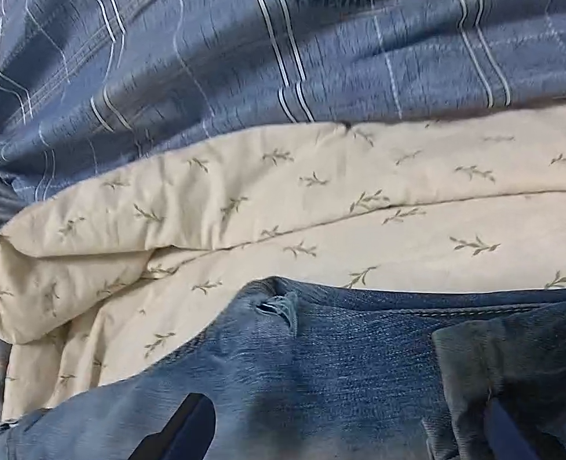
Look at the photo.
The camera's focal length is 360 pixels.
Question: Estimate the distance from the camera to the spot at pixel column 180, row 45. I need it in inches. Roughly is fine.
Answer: 10 inches.

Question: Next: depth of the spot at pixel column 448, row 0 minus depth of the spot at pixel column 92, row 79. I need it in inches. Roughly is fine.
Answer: -3 inches.

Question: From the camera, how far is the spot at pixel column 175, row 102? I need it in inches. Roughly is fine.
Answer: 11 inches.

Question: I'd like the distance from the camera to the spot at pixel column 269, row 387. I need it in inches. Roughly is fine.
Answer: 6 inches.

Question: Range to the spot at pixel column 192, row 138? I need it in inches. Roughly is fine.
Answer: 12 inches.

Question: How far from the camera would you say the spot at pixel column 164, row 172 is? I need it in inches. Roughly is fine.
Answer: 11 inches.

